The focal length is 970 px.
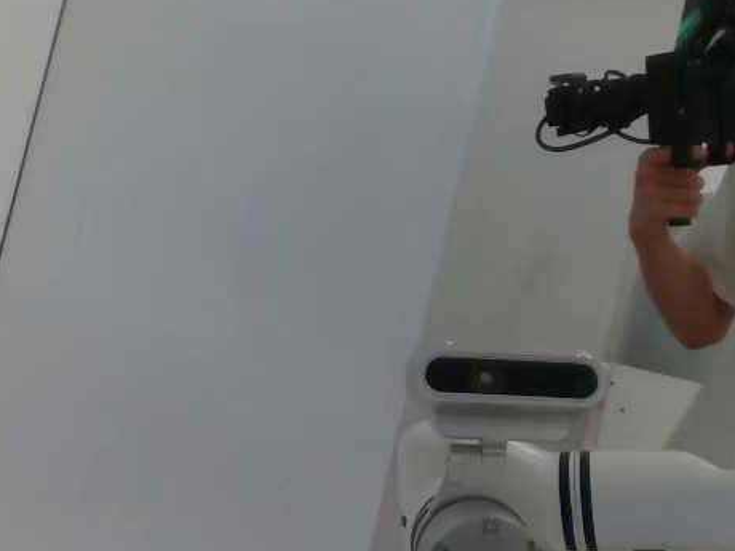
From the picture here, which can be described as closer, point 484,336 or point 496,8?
point 496,8

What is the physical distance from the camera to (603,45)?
189.4cm

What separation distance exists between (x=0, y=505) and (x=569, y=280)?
1.248 metres

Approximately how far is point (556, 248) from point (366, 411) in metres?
1.068

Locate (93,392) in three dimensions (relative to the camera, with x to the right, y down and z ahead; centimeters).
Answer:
(-24.3, 10.4, 87.5)

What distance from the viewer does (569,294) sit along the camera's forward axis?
186.8 cm

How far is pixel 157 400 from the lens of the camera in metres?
0.878

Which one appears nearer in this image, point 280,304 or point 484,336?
point 280,304

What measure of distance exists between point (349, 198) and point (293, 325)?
0.129 metres

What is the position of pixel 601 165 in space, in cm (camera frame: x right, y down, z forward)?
(45.4, -21.4, 188.1)

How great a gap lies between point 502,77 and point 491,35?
38.85 inches

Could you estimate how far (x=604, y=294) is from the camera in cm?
186.9

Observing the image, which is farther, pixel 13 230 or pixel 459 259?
pixel 459 259

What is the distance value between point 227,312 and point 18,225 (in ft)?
0.654

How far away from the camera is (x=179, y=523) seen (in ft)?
2.844

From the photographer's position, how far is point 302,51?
92.0 centimetres

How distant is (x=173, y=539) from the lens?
0.865m

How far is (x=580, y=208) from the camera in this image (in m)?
1.878

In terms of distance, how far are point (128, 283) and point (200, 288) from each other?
0.209 feet

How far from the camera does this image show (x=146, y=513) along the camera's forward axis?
0.866 m

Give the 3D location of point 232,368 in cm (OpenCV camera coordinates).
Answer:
(-12.2, 8.4, 88.5)
